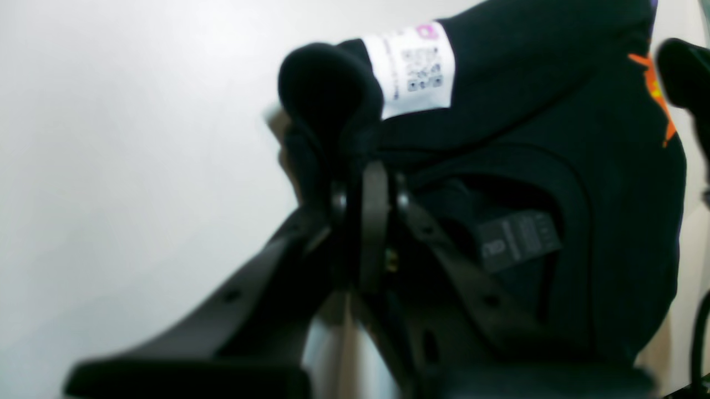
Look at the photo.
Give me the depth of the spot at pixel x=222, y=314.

Approximately 5.8 cm

